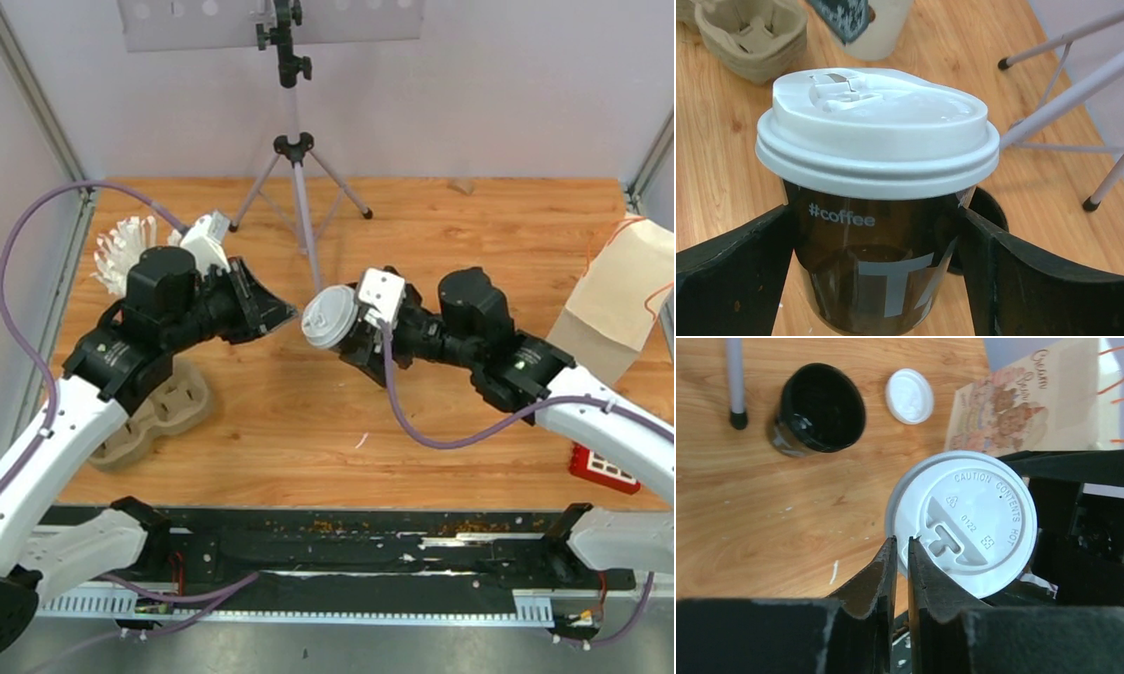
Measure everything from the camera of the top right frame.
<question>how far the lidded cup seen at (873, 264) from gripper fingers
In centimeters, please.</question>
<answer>3.9 cm</answer>
